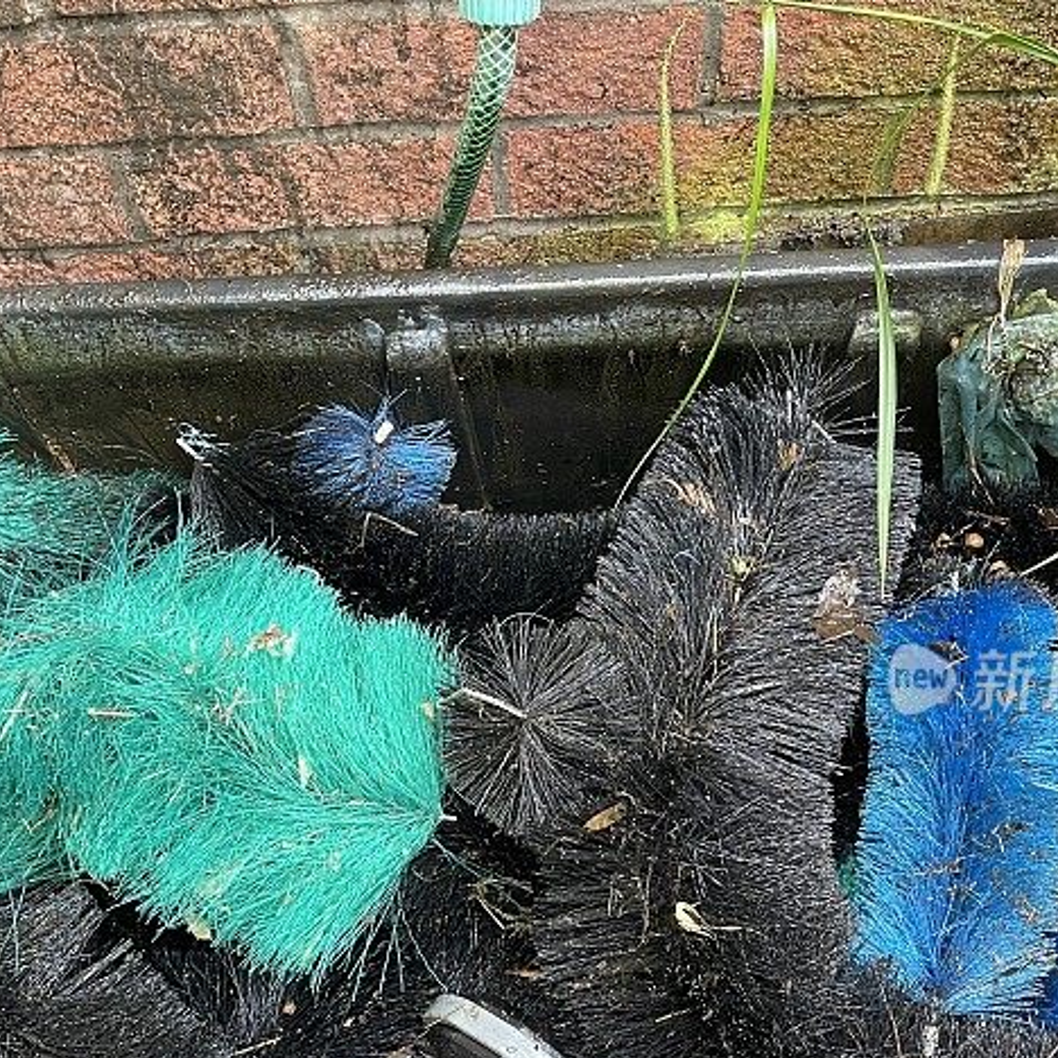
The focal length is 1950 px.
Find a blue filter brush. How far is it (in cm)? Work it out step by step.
Position in the image: (966, 801)
Edge pixels: (957, 1009), (980, 588)
Apparent span = sqrt((980 - 957)^2 + (1009 - 588)^2) = 422 px
Actual span ≈ 18.6 cm
Distance from the camera = focal length * actual span / apparent span = 1950 * 18.6 / 422 = 85.9 cm
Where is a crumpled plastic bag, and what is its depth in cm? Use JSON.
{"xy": [1041, 389], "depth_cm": 93.0}
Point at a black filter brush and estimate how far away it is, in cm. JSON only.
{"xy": [726, 742], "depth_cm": 85.3}
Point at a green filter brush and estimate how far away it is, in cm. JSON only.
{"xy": [148, 767], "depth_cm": 88.7}
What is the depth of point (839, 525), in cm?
89.9
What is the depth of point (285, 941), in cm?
89.1
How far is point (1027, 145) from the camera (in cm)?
122.8
